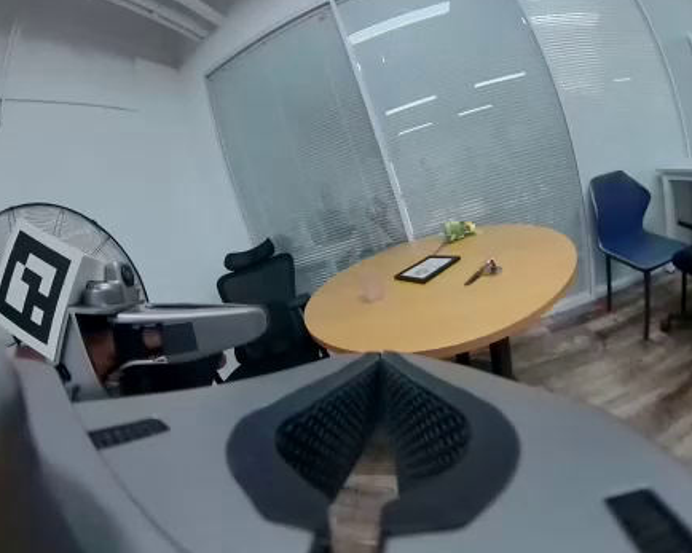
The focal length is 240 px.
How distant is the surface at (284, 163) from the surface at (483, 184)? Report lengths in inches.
About 48.2 inches.
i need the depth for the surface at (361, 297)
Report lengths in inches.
The depth is 32.3 inches.
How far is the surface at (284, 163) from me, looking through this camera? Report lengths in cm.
The camera is 142.2 centimetres from the surface at (284, 163).
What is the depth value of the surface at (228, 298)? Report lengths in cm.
Roughly 150.5 centimetres.
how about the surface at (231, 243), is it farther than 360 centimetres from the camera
no
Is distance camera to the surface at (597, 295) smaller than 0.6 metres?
no
